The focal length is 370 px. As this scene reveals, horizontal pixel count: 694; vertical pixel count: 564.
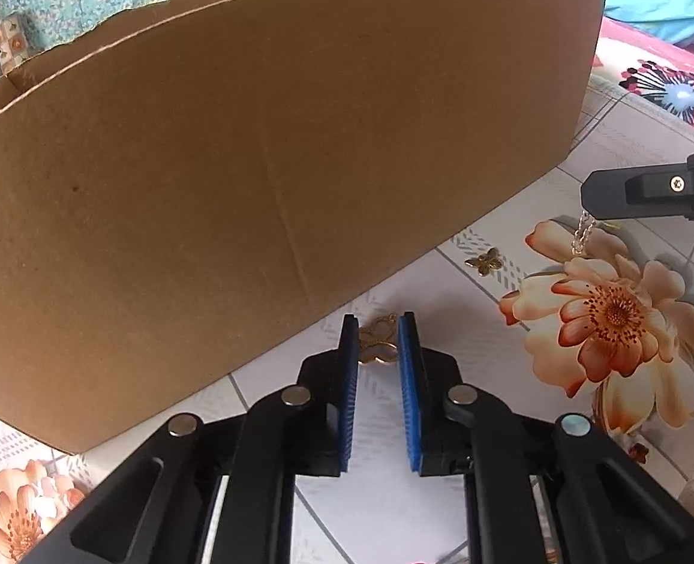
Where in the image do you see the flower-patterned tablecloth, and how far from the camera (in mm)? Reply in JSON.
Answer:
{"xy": [497, 335], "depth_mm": 129}

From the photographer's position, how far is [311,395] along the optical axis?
0.273 feet

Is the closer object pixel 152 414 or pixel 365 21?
pixel 365 21

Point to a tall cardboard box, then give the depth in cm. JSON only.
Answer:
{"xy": [233, 191], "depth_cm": 7.9}

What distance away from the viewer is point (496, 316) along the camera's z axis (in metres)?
0.134

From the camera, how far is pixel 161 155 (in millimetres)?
62

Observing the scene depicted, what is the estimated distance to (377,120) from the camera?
0.087 metres

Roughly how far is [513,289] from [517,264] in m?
0.014

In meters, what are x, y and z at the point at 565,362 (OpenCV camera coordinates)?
(0.080, 0.032, 0.118)

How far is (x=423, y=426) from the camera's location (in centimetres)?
7.5

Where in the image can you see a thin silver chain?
[582,233]

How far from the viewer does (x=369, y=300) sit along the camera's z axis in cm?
14.5

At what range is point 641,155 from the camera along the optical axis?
0.551ft

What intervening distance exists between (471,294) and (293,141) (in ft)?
0.314

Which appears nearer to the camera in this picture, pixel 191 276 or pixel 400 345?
pixel 191 276

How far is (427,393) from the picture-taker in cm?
8.4

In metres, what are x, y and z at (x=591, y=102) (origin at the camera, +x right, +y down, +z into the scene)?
(0.178, -0.127, 0.201)

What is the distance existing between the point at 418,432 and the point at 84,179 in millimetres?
85

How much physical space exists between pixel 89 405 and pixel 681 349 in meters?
0.227

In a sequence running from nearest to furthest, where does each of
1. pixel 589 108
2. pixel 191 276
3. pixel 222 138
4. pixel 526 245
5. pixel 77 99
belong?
pixel 77 99 < pixel 222 138 < pixel 191 276 < pixel 526 245 < pixel 589 108
